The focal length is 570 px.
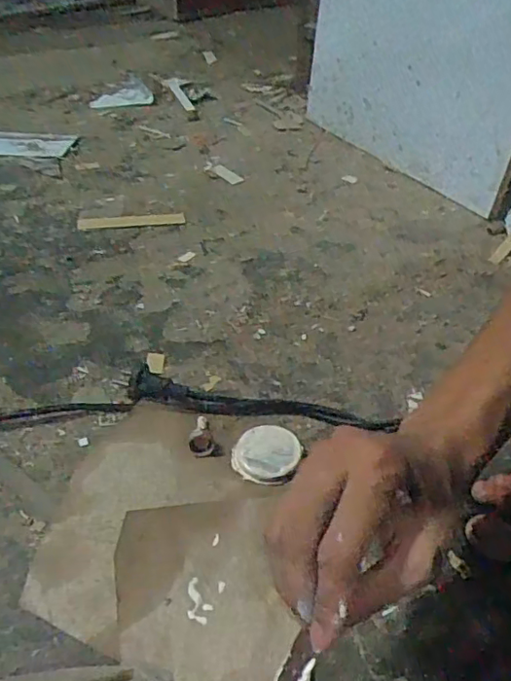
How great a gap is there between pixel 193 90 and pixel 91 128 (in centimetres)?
23.2

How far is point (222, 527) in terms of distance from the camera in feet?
1.407

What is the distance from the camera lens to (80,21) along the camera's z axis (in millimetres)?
1243

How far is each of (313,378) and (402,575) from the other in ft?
1.002

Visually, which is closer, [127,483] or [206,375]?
[127,483]

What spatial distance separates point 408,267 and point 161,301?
1.011ft

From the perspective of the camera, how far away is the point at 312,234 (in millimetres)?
732

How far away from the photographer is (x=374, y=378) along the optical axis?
56.3 centimetres

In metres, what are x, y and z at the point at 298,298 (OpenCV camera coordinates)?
(0.048, -0.048, 0.643)

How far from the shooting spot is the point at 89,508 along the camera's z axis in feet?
1.446

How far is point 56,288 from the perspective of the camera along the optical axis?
618 millimetres

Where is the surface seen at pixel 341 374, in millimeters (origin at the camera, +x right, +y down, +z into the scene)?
(85, 34, 567)

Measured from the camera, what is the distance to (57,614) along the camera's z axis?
0.383 m

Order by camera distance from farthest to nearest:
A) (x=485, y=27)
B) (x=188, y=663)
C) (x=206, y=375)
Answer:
(x=485, y=27) → (x=206, y=375) → (x=188, y=663)

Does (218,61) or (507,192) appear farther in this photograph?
(218,61)

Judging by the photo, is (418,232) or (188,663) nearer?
(188,663)

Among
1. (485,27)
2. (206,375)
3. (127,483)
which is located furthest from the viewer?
(485,27)

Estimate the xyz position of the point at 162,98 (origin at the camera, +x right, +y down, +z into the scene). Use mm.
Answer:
(-165, -426, 1008)

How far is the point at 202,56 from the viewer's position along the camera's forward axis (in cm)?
125.7

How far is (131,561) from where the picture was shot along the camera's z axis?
0.407 metres

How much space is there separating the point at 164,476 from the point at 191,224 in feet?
1.228

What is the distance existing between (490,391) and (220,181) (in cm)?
59.2

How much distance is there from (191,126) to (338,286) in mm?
466
